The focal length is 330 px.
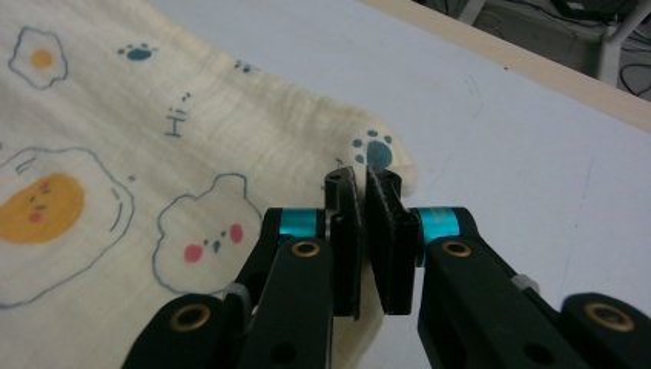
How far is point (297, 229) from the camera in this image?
7.9cm

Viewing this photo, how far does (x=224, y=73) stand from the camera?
0.17 meters

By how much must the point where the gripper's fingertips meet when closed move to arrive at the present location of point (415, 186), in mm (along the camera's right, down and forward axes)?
(38, -5, 62)

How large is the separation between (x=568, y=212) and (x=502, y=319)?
0.16 metres

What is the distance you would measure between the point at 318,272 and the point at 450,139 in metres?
0.16

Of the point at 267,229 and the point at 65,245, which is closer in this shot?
the point at 267,229

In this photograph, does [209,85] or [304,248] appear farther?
[209,85]

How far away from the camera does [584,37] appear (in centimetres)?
151.5

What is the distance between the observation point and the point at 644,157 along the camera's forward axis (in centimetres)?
20.3

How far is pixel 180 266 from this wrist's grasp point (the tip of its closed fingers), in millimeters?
73

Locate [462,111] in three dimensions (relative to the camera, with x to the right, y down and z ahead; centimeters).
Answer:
(8.8, -4.6, 21.2)

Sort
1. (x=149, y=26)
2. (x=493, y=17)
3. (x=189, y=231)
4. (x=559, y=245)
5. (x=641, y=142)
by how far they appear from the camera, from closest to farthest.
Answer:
(x=189, y=231) < (x=559, y=245) < (x=149, y=26) < (x=641, y=142) < (x=493, y=17)

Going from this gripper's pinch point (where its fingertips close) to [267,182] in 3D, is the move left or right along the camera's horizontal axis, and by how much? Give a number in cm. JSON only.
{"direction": "left", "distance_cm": 3.1}

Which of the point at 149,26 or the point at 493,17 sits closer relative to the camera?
the point at 149,26

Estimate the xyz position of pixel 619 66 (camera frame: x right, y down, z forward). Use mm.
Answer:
(1227, -488, 1383)

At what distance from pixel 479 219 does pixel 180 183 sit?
14.3cm

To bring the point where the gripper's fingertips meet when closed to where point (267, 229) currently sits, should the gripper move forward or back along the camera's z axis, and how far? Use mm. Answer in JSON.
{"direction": "back", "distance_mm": 33}

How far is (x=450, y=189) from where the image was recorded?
0.578 ft

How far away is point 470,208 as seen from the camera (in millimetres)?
171

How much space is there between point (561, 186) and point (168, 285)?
205 millimetres

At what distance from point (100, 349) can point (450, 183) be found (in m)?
0.17

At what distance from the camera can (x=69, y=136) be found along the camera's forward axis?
6.29 inches

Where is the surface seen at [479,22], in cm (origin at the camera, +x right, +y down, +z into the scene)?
(70.6, -73.8, 151.5)

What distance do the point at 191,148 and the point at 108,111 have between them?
2.18 inches

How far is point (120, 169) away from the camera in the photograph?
0.15 metres

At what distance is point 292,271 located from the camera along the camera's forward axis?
6.2cm

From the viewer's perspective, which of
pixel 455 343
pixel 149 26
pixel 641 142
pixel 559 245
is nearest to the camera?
pixel 455 343
